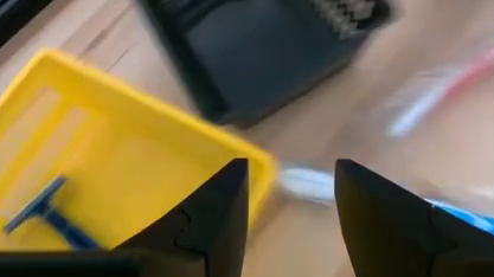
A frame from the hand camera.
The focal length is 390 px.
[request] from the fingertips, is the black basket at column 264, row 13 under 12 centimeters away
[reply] No.
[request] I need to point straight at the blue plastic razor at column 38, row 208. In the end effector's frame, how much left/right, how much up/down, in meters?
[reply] It's 0.138 meters left and 0.072 meters down.
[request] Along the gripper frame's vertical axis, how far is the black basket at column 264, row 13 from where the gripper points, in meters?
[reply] Move the gripper 0.029 meters up.
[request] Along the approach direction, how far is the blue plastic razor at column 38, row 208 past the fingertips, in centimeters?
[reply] 9.1 centimeters in the pointing direction.
